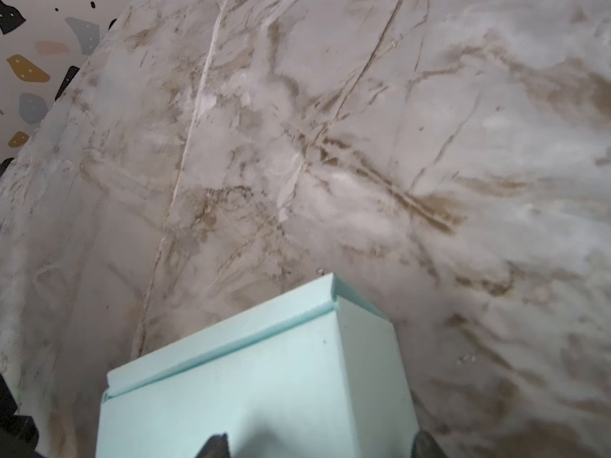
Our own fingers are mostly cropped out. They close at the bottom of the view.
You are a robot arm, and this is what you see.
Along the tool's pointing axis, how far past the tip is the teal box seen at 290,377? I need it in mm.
9

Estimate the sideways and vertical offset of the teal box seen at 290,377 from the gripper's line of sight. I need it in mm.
7 left; 15 up

